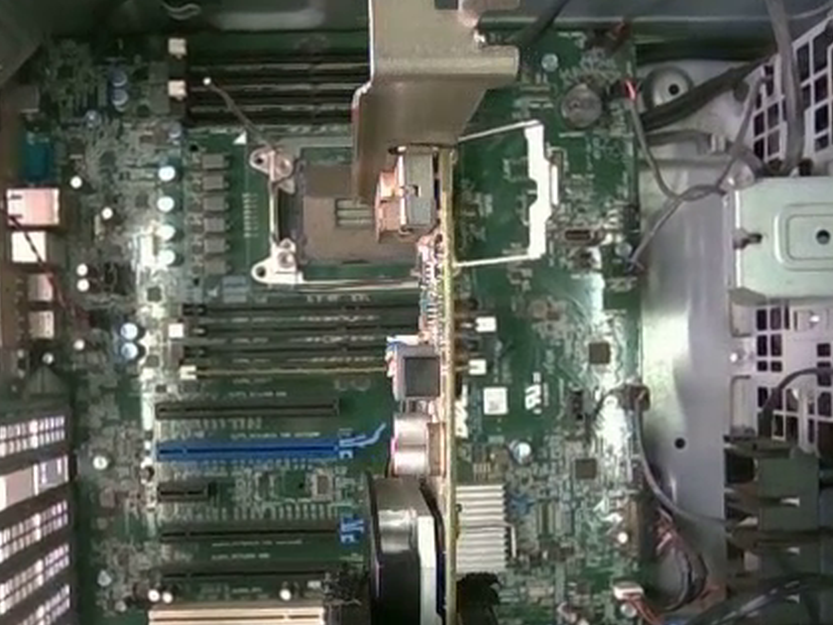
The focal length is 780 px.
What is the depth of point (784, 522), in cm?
32.2
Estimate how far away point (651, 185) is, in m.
0.393
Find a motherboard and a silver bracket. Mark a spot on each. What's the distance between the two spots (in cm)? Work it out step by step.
Motherboard: pixel (248, 324), depth ≈ 38.6 cm
Silver bracket: pixel (814, 239), depth ≈ 31.4 cm
Gap in the image plane ≈ 24.1 cm
Depth gap = 38.6 - 31.4 = 7.2 cm
Distance = sqrt(gap in the image plane^2 + depth gap^2) = sqrt(24.1^2 + 7.2^2) = 25.2 cm
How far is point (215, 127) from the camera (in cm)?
38.5
